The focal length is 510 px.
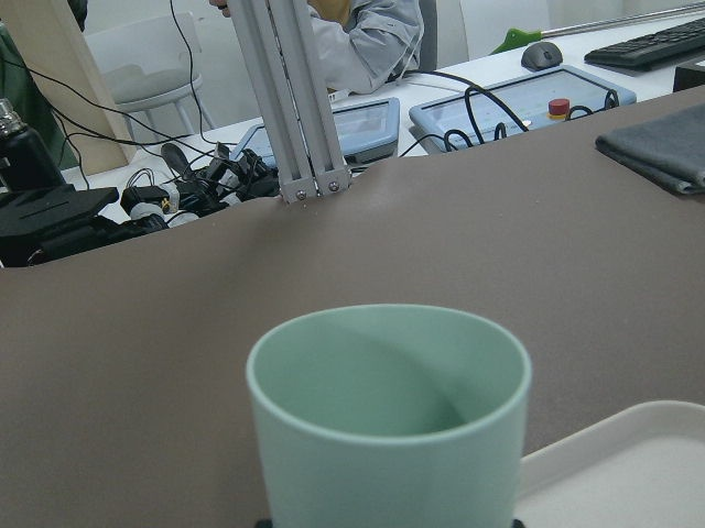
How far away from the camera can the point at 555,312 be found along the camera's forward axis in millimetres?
309

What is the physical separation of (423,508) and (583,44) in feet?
3.91

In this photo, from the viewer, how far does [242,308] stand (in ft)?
1.24

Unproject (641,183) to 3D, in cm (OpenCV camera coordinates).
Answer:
(23.1, -6.7, 40.9)

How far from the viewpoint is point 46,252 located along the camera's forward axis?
52.6 centimetres

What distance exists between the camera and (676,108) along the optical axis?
1.641 feet

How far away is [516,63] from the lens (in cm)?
105.0

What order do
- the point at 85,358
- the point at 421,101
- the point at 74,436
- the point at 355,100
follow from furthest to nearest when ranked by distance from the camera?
1. the point at 355,100
2. the point at 421,101
3. the point at 85,358
4. the point at 74,436

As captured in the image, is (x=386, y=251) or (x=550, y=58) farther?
(x=550, y=58)

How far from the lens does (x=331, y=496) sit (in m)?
0.11

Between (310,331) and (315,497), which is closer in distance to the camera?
(315,497)

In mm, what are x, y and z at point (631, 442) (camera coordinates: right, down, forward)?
(124, 78, 228)

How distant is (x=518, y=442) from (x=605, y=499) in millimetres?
118

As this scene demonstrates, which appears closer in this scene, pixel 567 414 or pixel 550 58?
pixel 567 414

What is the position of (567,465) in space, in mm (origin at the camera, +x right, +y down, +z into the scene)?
(94, 87, 224)

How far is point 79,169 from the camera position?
40.60 inches

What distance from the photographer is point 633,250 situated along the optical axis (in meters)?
0.34

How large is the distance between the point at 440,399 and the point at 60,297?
1.305ft

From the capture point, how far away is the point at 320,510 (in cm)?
11.6

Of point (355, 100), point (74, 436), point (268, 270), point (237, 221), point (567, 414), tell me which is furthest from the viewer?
point (355, 100)

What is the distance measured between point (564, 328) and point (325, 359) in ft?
0.61

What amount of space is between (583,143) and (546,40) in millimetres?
832

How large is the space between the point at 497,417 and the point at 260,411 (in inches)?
2.22
